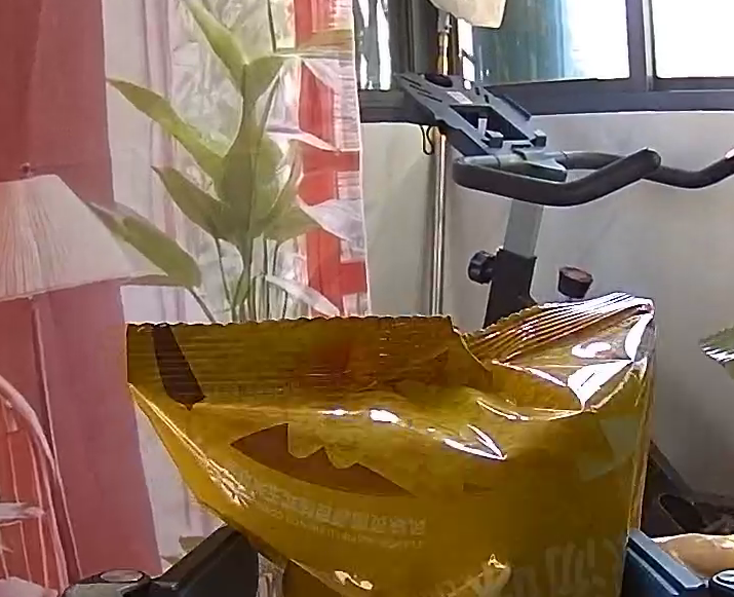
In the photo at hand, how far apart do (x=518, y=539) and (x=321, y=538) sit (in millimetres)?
32

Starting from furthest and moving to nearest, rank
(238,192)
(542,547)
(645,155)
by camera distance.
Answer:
(238,192)
(645,155)
(542,547)

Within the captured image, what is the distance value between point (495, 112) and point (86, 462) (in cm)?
84.7

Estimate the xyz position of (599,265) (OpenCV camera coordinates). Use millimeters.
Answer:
(428, -64, 1385)

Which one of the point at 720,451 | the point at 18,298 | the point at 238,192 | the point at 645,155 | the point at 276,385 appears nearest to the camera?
the point at 276,385

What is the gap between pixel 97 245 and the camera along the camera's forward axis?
775 millimetres

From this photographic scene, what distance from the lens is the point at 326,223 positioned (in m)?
1.010

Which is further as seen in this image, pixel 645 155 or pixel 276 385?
pixel 645 155

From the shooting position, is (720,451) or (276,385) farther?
(720,451)

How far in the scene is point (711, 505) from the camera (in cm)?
99.5

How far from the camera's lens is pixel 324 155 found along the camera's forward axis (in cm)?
99.6

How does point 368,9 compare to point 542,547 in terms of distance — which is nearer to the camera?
point 542,547

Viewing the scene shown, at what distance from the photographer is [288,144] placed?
0.950 metres

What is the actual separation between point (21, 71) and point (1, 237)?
0.165m

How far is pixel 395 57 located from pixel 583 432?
5.455ft

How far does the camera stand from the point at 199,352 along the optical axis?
13.8 centimetres

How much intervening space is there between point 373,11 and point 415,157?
374mm

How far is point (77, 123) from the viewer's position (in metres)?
0.743

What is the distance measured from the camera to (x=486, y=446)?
0.121 metres

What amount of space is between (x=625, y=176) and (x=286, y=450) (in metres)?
0.790

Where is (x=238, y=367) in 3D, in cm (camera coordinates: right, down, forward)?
(-2.4, 1.2, 14.0)

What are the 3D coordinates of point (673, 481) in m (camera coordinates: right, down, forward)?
(0.441, 0.260, 1.026)

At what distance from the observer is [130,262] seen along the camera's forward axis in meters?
0.806
